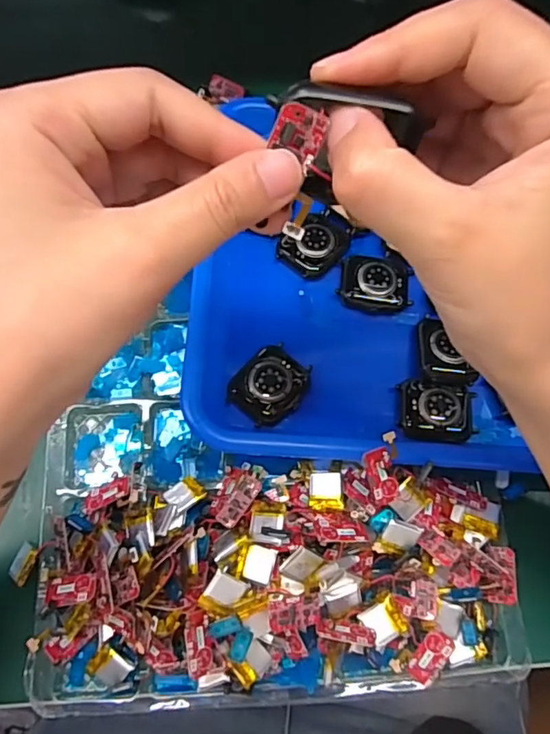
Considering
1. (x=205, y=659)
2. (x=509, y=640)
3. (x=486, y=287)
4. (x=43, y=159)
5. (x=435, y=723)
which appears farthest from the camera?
(x=435, y=723)

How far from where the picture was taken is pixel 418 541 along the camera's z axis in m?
0.28

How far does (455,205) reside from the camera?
0.14 meters

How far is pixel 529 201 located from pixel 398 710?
1.518 ft

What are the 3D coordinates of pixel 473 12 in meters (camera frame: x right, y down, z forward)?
(0.049, -0.088, 0.137)

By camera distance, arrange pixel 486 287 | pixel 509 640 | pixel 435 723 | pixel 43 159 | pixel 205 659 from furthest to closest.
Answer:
pixel 435 723 > pixel 509 640 > pixel 205 659 > pixel 486 287 > pixel 43 159

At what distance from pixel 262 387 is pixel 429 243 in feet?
0.55

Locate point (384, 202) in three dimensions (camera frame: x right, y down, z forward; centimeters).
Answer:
(2.9, -4.3, 14.3)

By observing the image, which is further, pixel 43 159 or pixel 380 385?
pixel 380 385

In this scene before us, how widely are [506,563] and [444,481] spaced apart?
53mm

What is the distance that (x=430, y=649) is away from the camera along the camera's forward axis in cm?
27.4

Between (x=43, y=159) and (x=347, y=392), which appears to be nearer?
(x=43, y=159)

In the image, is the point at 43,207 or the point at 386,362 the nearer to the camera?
the point at 43,207

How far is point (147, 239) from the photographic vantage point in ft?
0.44

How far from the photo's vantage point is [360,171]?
5.50 inches

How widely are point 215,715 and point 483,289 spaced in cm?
42.9

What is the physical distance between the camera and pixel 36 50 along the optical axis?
156.7 cm

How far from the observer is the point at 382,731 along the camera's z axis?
435 mm

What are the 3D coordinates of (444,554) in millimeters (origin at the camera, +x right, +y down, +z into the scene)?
(88, 98, 276)

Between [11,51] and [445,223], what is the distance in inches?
72.66

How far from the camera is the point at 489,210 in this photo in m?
0.15

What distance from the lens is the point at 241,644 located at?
25.6 centimetres

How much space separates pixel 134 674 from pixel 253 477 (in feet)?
0.40
